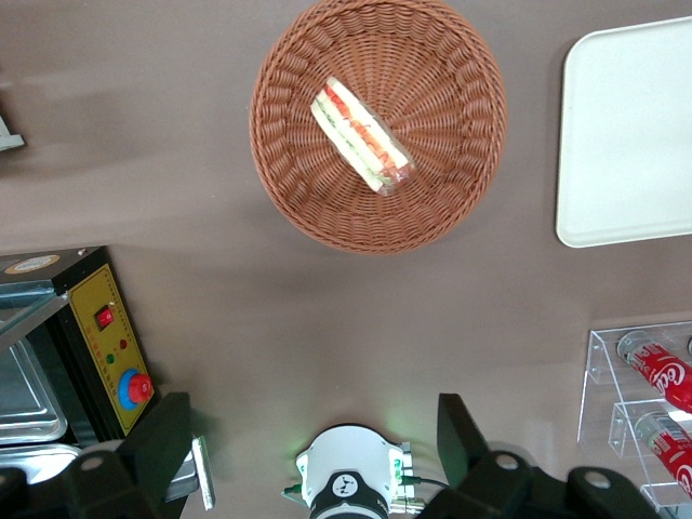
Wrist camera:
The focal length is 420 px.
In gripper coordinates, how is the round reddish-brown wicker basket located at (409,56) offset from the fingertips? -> right: 84 millimeters; up: 237 millimeters; forward: 365 millimeters
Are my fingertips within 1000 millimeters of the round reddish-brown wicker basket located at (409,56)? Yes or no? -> yes
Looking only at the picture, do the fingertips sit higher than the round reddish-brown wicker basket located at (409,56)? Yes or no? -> no
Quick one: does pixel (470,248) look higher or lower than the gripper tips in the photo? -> higher
